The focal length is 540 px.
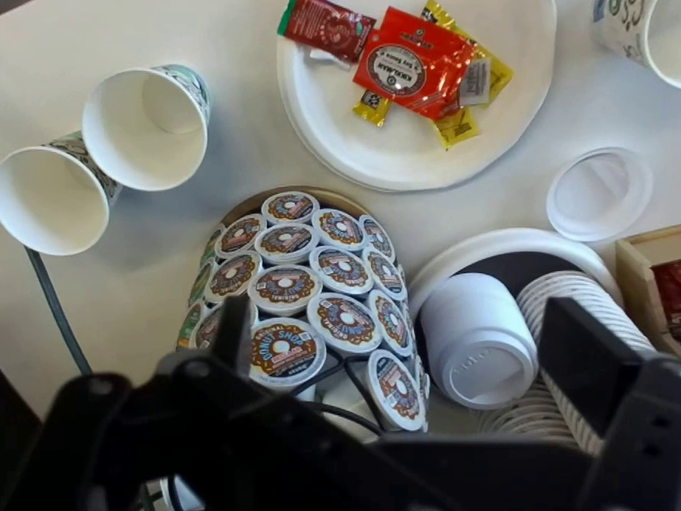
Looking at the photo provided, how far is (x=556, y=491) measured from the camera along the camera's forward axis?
0.087 meters

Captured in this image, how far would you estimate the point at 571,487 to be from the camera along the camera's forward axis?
8.8cm

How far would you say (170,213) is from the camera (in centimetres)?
52.1

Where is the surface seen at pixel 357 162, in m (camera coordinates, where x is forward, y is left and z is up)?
(0.492, -0.015, 0.084)

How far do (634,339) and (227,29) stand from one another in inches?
16.80

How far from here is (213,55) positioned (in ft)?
1.493

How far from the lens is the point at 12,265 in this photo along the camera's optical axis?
1.776 ft

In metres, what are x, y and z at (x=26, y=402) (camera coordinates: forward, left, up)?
(0.626, 0.380, -0.178)

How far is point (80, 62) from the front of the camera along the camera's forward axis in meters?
0.452

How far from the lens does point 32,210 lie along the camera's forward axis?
1.404 feet

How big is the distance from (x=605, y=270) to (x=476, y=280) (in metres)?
0.123

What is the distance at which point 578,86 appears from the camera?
48.9 centimetres

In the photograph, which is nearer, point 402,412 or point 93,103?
point 402,412

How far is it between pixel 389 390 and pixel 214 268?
0.570 feet

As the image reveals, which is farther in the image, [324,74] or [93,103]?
[324,74]

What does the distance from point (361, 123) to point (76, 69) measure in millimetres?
255

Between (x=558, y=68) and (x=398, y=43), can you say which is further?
(x=558, y=68)
